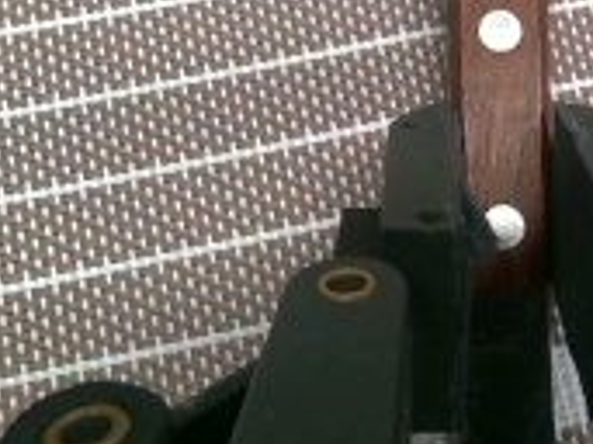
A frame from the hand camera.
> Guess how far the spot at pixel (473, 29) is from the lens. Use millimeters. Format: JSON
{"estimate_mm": 91}
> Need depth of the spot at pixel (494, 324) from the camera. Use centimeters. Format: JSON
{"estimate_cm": 9.1}
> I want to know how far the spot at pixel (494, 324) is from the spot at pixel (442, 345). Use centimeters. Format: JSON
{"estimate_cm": 1.7}
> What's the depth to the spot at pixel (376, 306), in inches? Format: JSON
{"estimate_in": 2.8}
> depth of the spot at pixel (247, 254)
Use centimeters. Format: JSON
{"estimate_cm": 11.3}
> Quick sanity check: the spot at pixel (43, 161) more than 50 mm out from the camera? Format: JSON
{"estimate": true}
